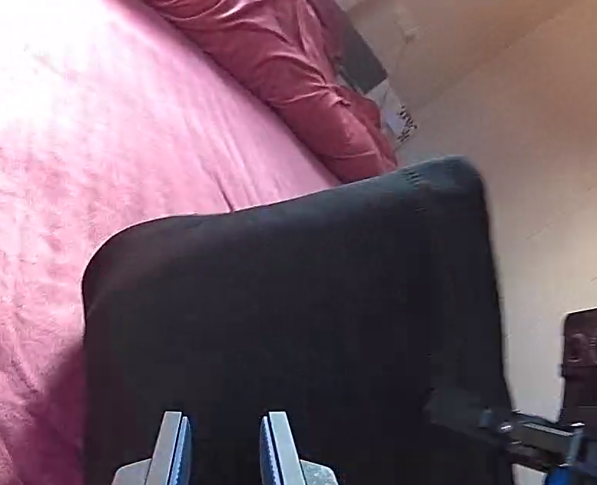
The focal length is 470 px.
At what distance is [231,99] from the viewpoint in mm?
1034

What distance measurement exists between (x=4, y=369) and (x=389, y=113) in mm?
2541

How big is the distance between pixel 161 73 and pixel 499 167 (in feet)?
6.931

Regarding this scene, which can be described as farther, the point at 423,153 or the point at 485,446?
the point at 423,153

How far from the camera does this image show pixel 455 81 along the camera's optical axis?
8.880 ft

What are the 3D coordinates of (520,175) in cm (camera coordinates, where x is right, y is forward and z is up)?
(119.6, 231.1, 37.7)

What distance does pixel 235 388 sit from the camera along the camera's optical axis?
17.5 cm

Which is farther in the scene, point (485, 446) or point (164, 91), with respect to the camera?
point (164, 91)

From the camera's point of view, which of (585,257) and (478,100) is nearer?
(585,257)

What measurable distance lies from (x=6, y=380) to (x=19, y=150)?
218mm

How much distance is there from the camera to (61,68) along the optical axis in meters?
0.488

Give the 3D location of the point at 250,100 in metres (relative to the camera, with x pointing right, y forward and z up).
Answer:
(-0.114, 1.180, 0.370)

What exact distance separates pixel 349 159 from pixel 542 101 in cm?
161.0

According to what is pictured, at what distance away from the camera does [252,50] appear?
1.160 metres

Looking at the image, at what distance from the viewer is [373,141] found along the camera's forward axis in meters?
1.763

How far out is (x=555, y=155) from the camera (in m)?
2.231

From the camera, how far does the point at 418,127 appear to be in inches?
110.16
